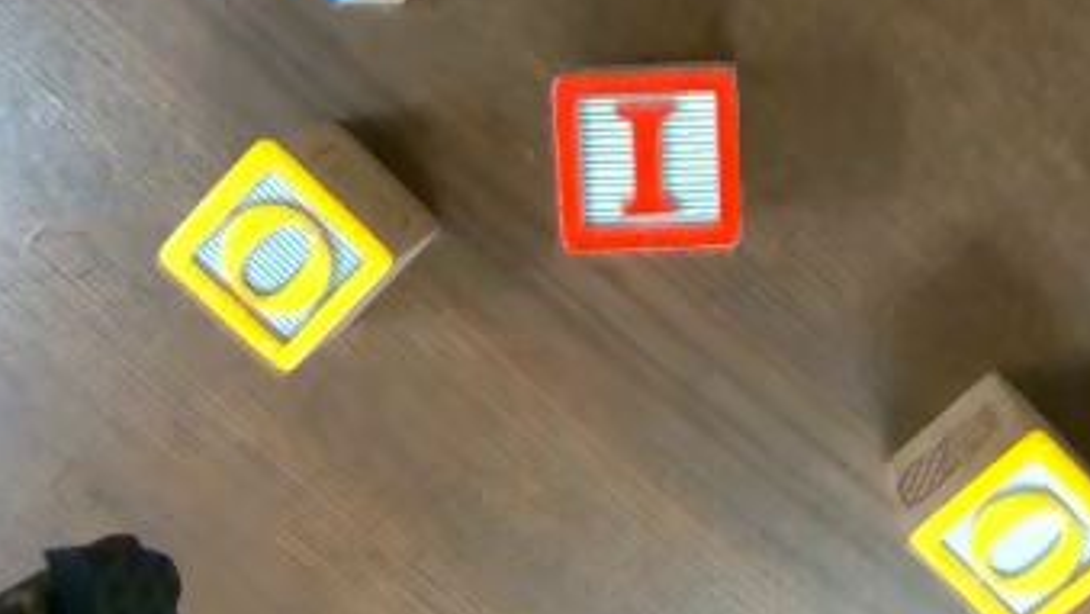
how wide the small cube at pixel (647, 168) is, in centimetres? Looks like 2.9 centimetres.
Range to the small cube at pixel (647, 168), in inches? Maybe 6.7 inches.
